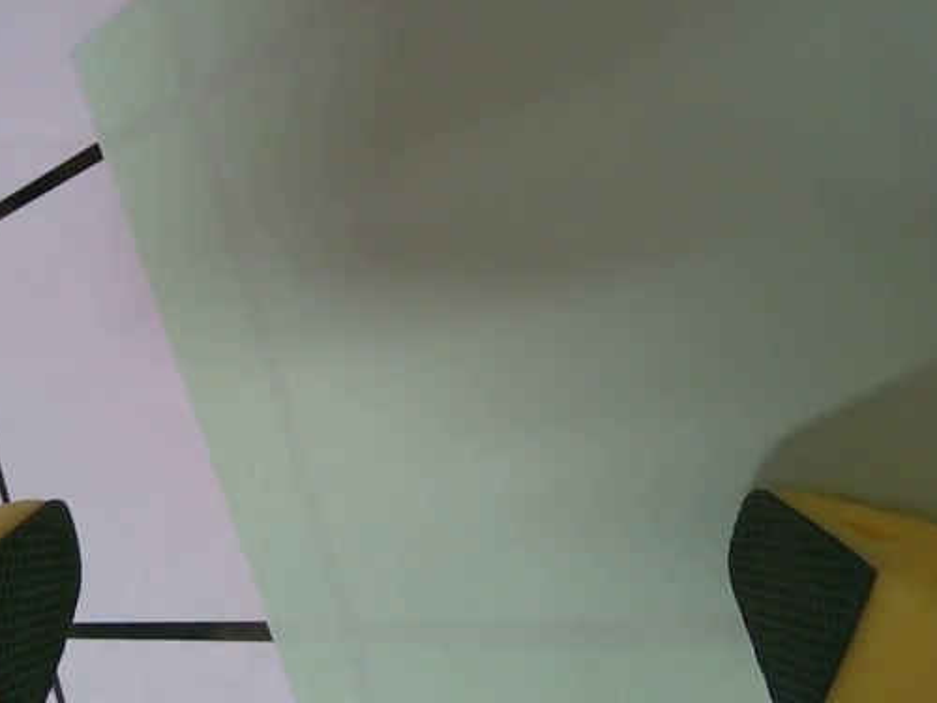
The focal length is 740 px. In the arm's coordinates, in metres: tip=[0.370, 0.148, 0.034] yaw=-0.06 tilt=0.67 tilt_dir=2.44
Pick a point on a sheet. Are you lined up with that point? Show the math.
Sheet: at (540, 272)
Going straight down, the gripper lands at: (486, 475)
Gap right in the picture ≈ 0.009 m
Gap up in the picture ≈ 0.032 m
Picture right, in the arm's axes = (cos(yaw), sin(yaw)) = (cos(-0.06), sin(-0.06)) = (0.998, -0.060)
Picture up, in the arm's axes = (-sin(yaw), cos(yaw)) = (0.060, 0.998)
Move = gap right · picture right + gap up · picture up = 0.009 · (0.998, -0.060) + 0.032 · (0.060, 0.998) = (0.011, 0.031) m
Target = tip + move = (0.370, 0.148) + (0.011, 0.031) = (0.381, 0.179) m
Distance to move = √(0.011² + 0.031²) = 0.033 m
Lined up (within 0.02 m)? 0.033 ≥ 0.02, so no
